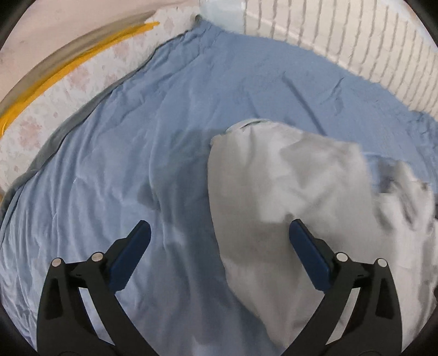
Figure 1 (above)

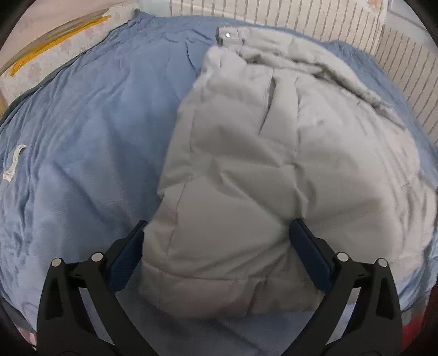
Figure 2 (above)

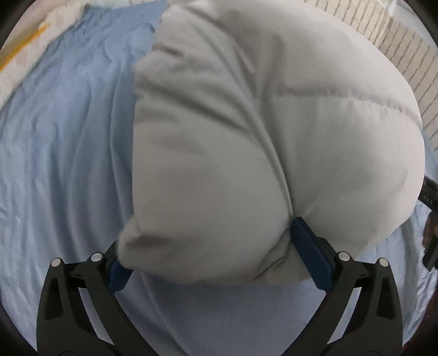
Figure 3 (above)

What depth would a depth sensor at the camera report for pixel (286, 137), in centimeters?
11.3
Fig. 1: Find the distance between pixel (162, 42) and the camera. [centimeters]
53.6
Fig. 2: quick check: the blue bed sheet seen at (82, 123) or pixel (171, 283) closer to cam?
pixel (171, 283)
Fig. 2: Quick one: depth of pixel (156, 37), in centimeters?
44.6
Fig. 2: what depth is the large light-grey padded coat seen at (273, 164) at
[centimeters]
12.0
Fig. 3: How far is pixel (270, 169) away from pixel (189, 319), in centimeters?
12.3
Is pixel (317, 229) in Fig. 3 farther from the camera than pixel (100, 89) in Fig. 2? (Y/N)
N
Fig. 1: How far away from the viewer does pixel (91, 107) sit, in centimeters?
35.3
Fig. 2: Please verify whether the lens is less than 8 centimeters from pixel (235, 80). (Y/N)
N
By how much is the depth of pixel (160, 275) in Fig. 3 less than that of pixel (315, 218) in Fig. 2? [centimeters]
3.1
